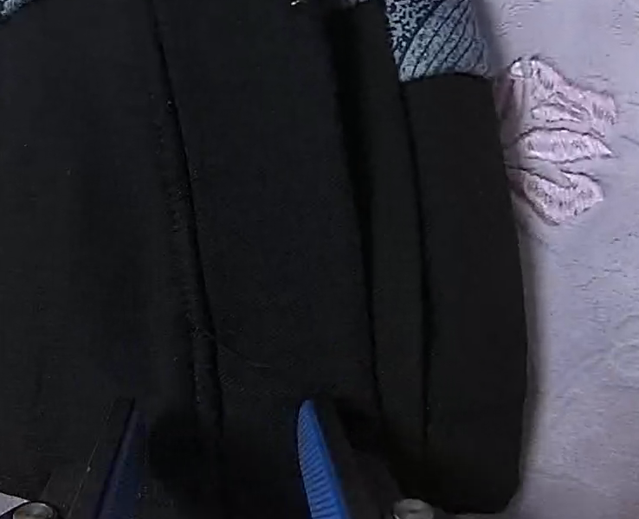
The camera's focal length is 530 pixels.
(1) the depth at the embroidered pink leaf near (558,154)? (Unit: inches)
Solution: approximately 5.0 inches
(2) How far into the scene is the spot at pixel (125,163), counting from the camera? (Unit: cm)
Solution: approximately 12.8 centimeters
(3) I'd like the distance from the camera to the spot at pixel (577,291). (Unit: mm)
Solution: approximately 123 millimeters
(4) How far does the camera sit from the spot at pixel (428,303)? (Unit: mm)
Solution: approximately 113 millimeters
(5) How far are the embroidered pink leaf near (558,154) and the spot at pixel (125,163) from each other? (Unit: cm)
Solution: approximately 11.2 centimeters
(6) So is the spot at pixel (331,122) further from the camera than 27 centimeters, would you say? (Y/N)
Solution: N
